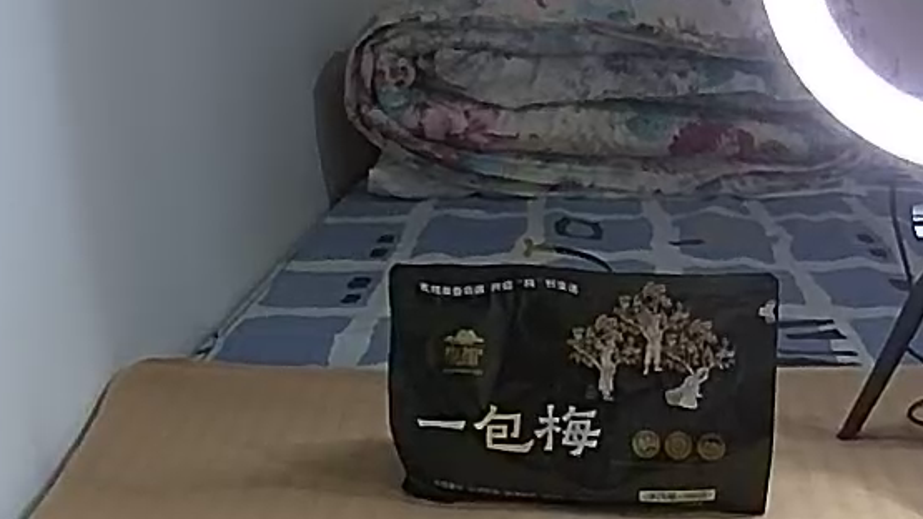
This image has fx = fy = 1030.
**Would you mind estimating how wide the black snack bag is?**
14.3 cm wide.

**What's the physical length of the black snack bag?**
It's 23.3 cm long.

